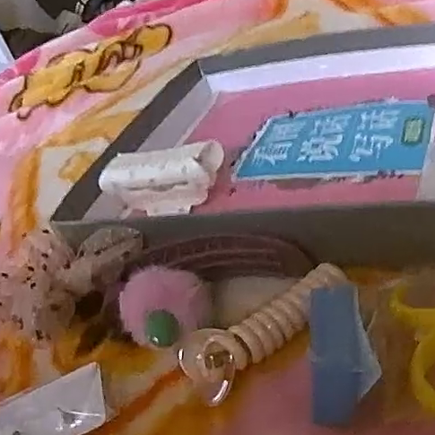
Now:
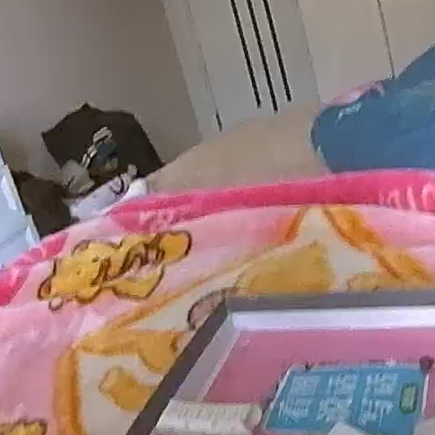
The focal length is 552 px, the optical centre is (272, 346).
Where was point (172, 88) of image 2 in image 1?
out of view
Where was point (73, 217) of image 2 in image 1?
hidden
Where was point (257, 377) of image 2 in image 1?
[232, 131]
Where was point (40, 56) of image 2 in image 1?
out of view
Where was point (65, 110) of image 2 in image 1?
out of view
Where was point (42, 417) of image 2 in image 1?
out of view
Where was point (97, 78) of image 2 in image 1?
out of view
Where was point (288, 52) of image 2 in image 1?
out of view
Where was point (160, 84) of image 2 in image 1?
out of view
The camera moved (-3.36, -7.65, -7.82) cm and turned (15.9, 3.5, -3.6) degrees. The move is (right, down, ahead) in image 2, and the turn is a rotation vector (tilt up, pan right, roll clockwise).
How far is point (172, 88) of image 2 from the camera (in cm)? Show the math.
Match in image 1: out of view, so can't triangulate
Depth by eye ≈ 320.1 cm
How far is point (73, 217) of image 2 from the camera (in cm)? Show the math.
Match in image 1: hidden, so can't triangulate
Depth by eye ≈ 176.7 cm
